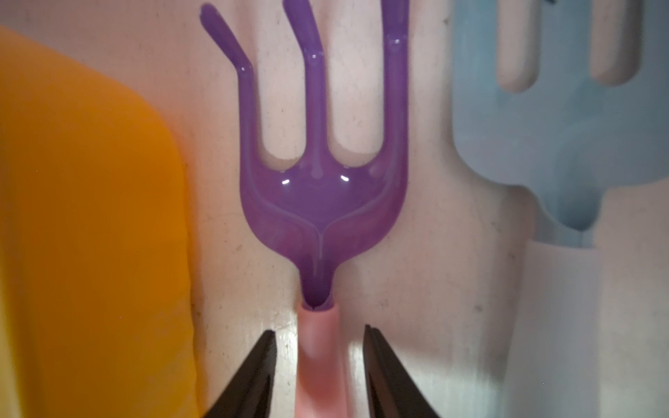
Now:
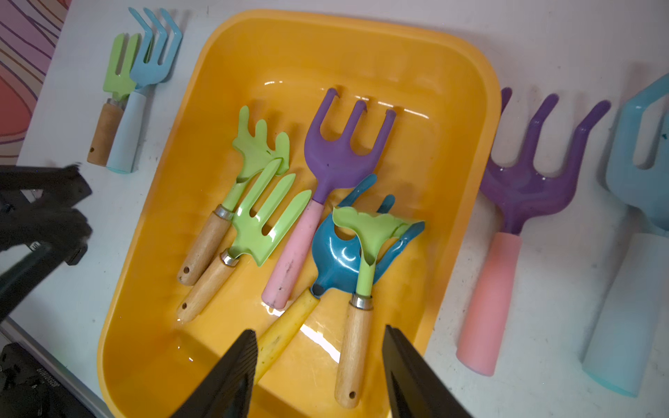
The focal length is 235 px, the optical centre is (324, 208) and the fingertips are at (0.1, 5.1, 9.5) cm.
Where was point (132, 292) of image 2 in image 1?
out of view
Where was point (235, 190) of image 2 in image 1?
out of view
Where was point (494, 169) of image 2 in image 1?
[269, 181]
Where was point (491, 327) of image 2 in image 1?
out of view
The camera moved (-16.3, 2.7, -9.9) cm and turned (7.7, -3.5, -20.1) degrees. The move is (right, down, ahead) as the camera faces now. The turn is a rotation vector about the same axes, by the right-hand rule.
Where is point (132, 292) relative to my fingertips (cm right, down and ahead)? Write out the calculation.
Same point in image 1: out of view, so can't triangulate
Depth by eye ≈ 22.8 cm
Right of the camera ≈ -18.7 cm
Down from the camera ≈ 7.6 cm
Offset = (right, down, depth) − fingertips = (-18.7, 7.6, 22.8) − (0.1, 5.1, 9.5) = (-18.8, 2.5, 13.3) cm
Between the fingers? no
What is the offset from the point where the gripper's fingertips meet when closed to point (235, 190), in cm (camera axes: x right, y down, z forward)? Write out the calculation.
Same point in image 1: out of view, so can't triangulate
Depth by eye ≈ 26.2 cm
Right of the camera = (x − centre x) × depth / focal length = (235 − 324) × 26.2 / 235 = -9.9 cm
Down from the camera = (y − centre y) × depth / focal length = (190 − 208) × 26.2 / 235 = -2.0 cm
Offset = (right, down, depth) − fingertips = (-9.9, -2.0, 26.2) − (0.1, 5.1, 9.5) = (-10.0, -7.1, 16.7) cm
Between the fingers? no
